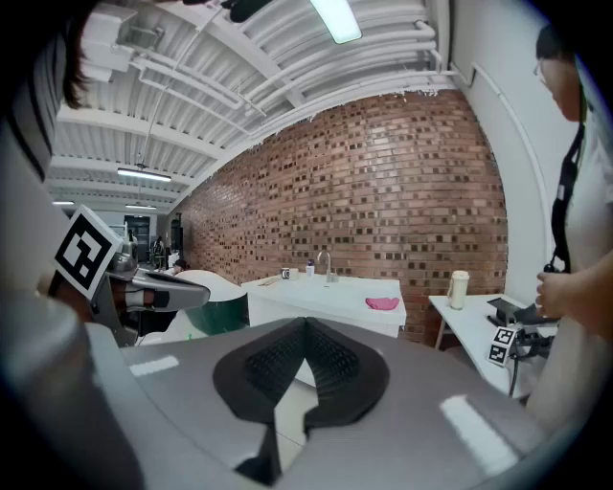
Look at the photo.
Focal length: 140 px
Distance, point (182, 243) to point (346, 234) in feet?
11.3 ft
Which object lies further away from the lens, point (182, 243) or point (307, 219)?
Point (182, 243)
Say which is more distant from the camera: point (346, 234) or point (214, 256).
Point (214, 256)
I'm checking: point (350, 165) further than 2 ft from the camera? Yes or no?
Yes
Is point (306, 242) nearer the camera than point (190, 177), or is it the reverse?
Point (306, 242)
